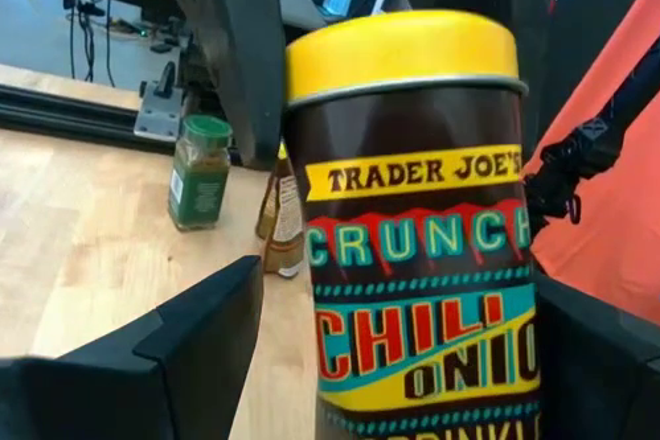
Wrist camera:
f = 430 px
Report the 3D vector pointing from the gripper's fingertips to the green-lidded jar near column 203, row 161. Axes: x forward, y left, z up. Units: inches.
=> [10.9, 5.0, 2.3]
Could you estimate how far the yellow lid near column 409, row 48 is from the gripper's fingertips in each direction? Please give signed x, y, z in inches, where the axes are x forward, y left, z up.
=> [-1.9, 0.0, 1.7]
